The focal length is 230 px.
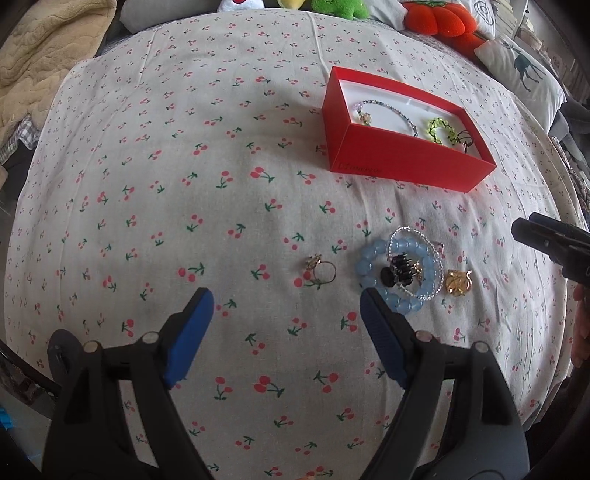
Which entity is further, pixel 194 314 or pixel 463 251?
pixel 463 251

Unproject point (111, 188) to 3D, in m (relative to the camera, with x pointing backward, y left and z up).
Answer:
(-0.166, 0.165, 0.042)

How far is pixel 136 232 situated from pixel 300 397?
0.548 ft

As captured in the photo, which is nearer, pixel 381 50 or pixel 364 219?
pixel 364 219

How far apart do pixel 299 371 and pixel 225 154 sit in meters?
0.17

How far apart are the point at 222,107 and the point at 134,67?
0.25 m

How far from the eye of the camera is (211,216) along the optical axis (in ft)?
0.52

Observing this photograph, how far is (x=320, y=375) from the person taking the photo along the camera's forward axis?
0.12m

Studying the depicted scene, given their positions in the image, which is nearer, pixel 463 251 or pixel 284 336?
pixel 284 336

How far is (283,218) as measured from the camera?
0.16m

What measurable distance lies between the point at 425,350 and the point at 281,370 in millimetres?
91

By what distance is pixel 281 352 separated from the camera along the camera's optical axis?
0.13m

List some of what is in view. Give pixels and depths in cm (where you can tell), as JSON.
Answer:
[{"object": "ring", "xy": [320, 271]}, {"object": "red box", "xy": [401, 162], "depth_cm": 16.9}, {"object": "clear bead bracelet", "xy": [416, 236]}, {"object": "blue bead bracelet", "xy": [394, 301]}, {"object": "gold leaf brooch", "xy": [457, 282], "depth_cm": 15.2}]

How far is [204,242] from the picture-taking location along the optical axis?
0.497 feet

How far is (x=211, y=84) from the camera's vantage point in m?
0.22

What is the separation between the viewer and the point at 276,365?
0.403ft

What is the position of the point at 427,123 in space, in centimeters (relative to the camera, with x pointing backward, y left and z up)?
(-18.4, -14.9, 11.4)

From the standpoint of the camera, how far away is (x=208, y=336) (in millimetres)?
129
